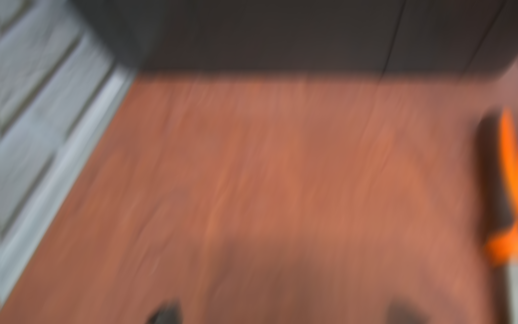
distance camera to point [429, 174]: 16.6 centimetres
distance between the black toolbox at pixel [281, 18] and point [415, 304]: 20.7 centimetres
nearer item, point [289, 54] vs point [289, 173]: Point [289, 173]
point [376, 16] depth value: 18.0 centimetres
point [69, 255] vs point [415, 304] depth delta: 5.9 centimetres
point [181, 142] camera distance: 22.5 centimetres
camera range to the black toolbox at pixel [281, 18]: 19.6 centimetres
